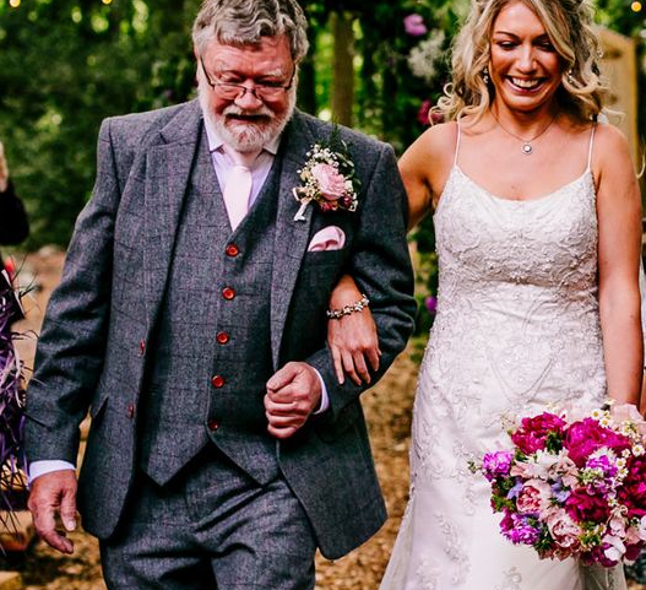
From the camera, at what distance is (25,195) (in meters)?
17.4

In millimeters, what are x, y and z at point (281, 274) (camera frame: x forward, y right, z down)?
(3784, -113, -57)

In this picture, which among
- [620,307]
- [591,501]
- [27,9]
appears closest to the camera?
[591,501]

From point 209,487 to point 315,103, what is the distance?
6.14 meters

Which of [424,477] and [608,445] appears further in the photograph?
[424,477]

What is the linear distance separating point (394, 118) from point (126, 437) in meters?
5.39

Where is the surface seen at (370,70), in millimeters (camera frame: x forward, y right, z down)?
(8874, 305, -1433)

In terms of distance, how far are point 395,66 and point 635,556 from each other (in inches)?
218

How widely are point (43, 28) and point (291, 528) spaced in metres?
14.8

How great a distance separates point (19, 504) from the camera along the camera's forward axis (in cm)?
425

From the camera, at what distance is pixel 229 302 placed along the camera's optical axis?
3.77 meters

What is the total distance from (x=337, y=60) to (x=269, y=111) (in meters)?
7.16

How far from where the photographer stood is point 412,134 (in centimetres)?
881

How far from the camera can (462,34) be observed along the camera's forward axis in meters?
4.35

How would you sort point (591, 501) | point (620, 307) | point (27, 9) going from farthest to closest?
point (27, 9)
point (620, 307)
point (591, 501)

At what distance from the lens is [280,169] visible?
3886mm

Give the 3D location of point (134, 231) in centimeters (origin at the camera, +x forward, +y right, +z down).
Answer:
(381, -51, -17)

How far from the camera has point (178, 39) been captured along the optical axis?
16.4 metres

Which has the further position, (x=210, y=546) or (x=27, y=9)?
(x=27, y=9)

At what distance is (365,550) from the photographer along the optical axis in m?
7.76

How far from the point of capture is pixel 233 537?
3.77 meters

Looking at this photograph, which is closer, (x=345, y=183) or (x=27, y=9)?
(x=345, y=183)

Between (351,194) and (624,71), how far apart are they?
668cm
